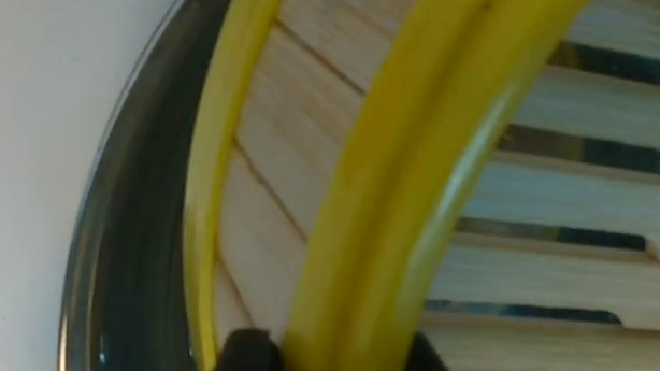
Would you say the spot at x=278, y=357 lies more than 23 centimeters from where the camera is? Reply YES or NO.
NO
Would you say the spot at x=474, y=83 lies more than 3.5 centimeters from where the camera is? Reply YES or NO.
YES
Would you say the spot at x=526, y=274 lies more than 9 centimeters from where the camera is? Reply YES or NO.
YES
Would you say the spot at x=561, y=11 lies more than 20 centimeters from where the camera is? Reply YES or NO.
NO
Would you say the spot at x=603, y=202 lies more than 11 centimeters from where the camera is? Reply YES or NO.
YES
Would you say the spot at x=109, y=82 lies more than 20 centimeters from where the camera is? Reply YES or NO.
YES
